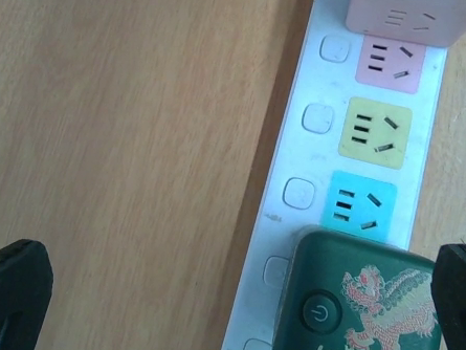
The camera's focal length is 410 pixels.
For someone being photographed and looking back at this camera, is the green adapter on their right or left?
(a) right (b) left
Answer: b
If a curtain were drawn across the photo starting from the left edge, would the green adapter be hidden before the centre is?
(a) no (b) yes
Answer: a
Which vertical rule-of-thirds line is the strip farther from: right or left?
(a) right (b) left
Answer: b
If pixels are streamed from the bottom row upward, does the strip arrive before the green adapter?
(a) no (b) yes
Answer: a
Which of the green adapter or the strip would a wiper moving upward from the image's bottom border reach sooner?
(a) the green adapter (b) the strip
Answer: a
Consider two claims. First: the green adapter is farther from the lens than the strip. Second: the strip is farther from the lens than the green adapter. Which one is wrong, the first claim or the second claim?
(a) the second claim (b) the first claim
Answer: b
